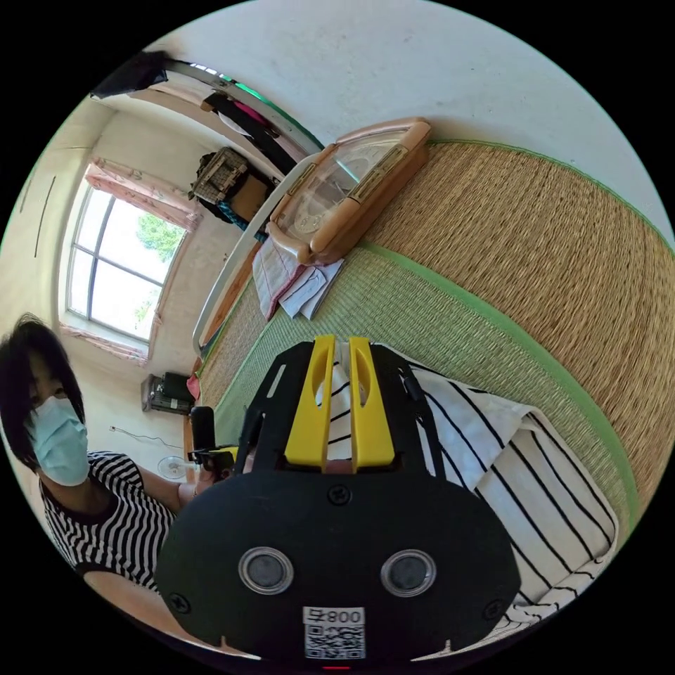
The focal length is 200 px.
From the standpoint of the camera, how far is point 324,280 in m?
0.33

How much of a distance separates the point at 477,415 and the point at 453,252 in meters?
0.18

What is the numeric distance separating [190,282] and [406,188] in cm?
294.2

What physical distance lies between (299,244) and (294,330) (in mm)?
157

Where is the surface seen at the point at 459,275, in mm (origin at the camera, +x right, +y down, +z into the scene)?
(133, -75, 189)

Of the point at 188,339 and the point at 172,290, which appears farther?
the point at 188,339

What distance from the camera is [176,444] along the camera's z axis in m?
2.69

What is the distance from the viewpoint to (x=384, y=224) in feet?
0.94

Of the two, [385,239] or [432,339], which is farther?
[385,239]

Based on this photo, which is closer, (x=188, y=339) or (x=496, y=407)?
(x=496, y=407)

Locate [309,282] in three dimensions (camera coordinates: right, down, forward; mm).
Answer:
(-61, -119, 376)

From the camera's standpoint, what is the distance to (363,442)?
64 mm

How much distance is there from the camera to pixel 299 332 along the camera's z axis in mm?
356

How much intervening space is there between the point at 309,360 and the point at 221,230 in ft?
9.11

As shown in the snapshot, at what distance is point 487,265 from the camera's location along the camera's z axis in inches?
6.64

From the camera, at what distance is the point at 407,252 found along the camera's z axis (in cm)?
24.3

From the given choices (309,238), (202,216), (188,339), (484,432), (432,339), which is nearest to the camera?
(484,432)

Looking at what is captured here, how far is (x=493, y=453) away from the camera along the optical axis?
0.388ft

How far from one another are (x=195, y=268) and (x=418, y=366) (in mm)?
2957

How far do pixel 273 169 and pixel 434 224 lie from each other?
1661mm

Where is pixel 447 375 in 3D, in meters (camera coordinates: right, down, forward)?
(0.104, 0.031, 0.174)

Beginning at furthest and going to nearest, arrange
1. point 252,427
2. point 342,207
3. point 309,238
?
1. point 309,238
2. point 342,207
3. point 252,427

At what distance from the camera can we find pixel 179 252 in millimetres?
1893
